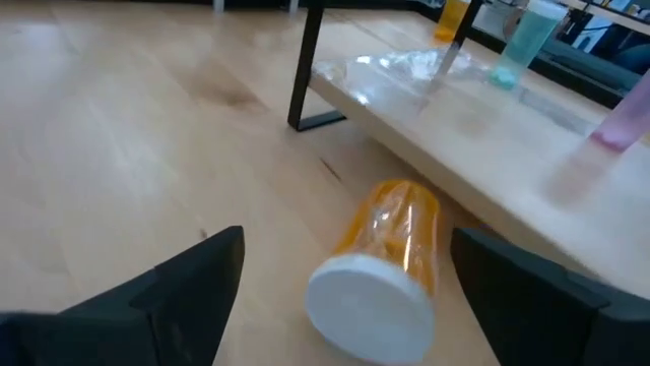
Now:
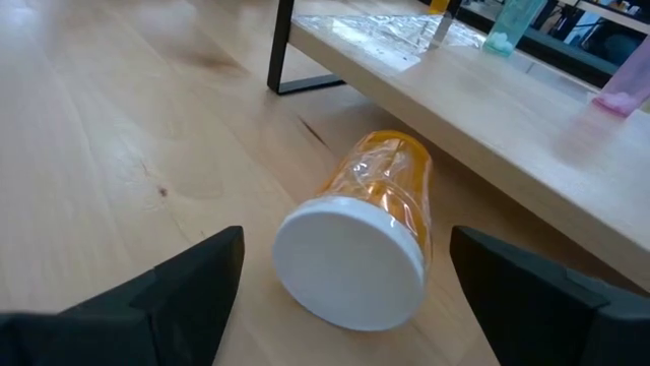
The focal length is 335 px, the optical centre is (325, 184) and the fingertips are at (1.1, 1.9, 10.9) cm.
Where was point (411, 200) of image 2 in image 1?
[423, 252]
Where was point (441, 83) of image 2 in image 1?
[442, 126]
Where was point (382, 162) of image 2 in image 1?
[397, 215]
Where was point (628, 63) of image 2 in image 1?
[629, 98]
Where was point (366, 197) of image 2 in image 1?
[383, 255]
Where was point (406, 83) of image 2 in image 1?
[410, 128]
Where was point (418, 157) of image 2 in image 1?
[428, 206]
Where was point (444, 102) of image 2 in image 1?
[446, 146]
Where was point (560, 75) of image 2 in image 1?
[562, 107]
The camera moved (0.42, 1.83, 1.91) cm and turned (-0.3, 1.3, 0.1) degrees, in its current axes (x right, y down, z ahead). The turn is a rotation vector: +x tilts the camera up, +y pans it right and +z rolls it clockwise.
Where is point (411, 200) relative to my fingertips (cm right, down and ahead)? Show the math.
In image 1: (423, 252)
Lens distortion: small
Corrected for the turn = (423, 252) rotated by (0.3, -1.3, -0.1) degrees = (415, 250)
Shift in y = 250 - 200 = 50 px
Pixels from centre = 250 - 184 = 66 px
Depth = (focal length * move down - pixels from centre * move ahead) / shift = (335 * 1.83 - 66 * 1.91) / 50 = (613.05 - 126.06) / 50 = 486.99 / 50 = 9.7 cm
Right of the camera = (x - centre x) * depth / focal length = (411 - 325) * 9.7 / 335 = 2.5 cm
Down from the camera = (y - centre y) * depth / focal length = (200 - 184) * 9.7 / 335 = 0.5 cm
Offset = (right, down, depth) - fingertips = (2.5, 0.5, 9.7) - (1.1, 1.9, 10.9) = (1.4, -1.4, -1.2) cm
Between the fingers? maybe
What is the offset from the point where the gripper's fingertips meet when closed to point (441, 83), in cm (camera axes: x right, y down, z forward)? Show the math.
In image 1: (442, 126)
Lens distortion: small
Corrected for the turn = (442, 126) rotated by (0.3, -1.3, -0.1) degrees = (434, 124)
Shift in y = 124 - 83 = 41 px
Pixels from centre = 124 - 184 = -60 px
Depth = (focal length * move down - pixels from centre * move ahead) / shift = (335 * 1.83 - (-60) * 1.91) / 41 = (613.05 - (-114.6)) / 41 = 727.65 / 41 = 17.7 cm
Right of the camera = (x - centre x) * depth / focal length = (441 - 325) * 17.7 / 335 = 6.1 cm
Down from the camera = (y - centre y) * depth / focal length = (83 - 184) * 17.7 / 335 = -5.3 cm
Offset = (right, down, depth) - fingertips = (6.1, -5.3, 17.7) - (1.1, 1.9, 10.9) = (5.0, -7.2, 6.8) cm
Between the fingers? no
